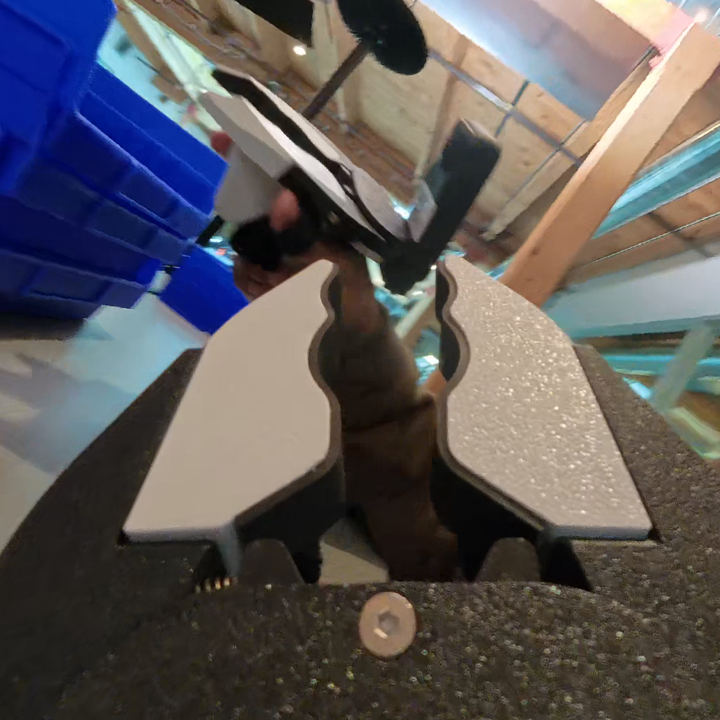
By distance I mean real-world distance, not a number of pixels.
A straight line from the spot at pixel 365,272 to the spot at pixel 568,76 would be 226.7 centimeters long.
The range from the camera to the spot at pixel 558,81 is 196.3 centimeters.
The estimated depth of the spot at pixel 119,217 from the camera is 30.9 centimeters.
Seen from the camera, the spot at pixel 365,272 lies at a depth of 32.1 centimeters.
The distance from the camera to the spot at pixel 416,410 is 37.2 centimeters.
